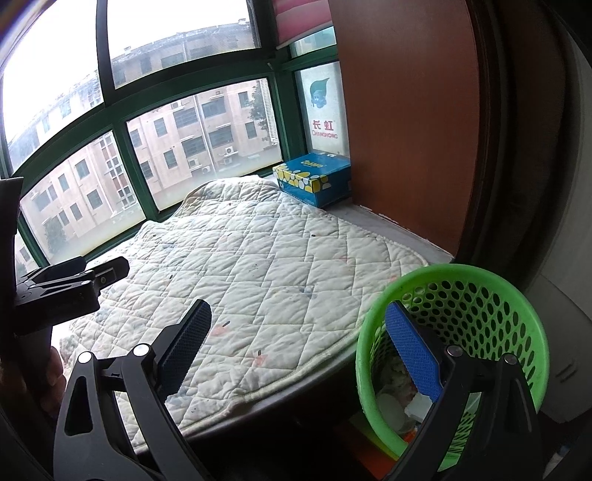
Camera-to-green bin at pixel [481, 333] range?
around 26.0 centimeters
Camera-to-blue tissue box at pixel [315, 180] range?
around 52.8 centimeters
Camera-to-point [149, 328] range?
around 34.1 centimeters
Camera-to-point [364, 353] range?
around 20.4 centimeters
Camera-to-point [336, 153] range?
around 107.2 centimeters
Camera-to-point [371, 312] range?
around 24.3 centimeters
